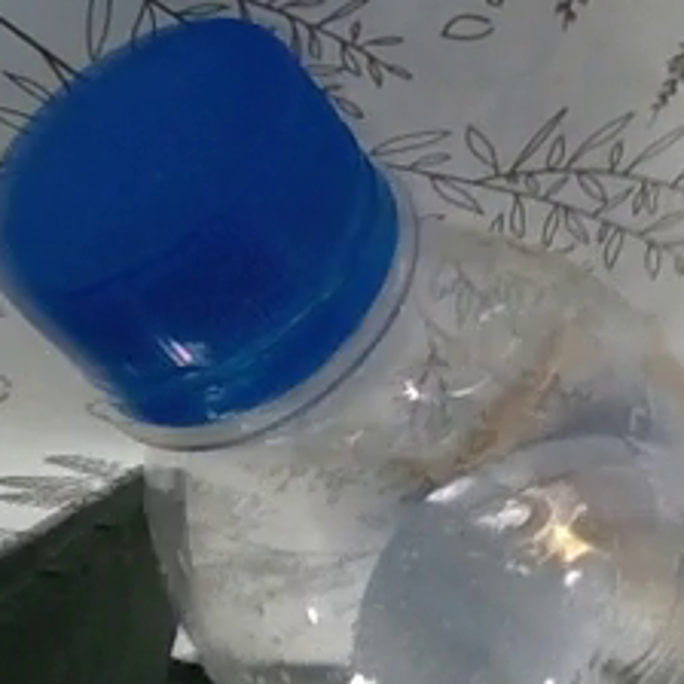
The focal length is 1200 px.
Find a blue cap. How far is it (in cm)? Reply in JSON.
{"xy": [190, 218], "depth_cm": 8.6}
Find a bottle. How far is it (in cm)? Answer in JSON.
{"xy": [462, 575], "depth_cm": 10.8}
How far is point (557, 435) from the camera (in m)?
0.11
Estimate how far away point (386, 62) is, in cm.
12.1
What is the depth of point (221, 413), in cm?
9.4
